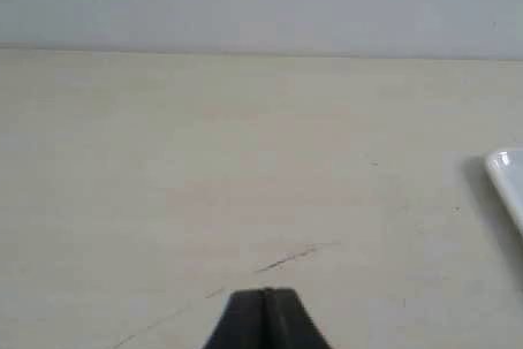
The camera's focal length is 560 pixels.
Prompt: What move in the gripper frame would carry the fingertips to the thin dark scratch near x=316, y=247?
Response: 1.6 inches to the right, then 4.4 inches down, then 10.1 inches forward

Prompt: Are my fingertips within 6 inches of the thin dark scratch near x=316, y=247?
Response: No

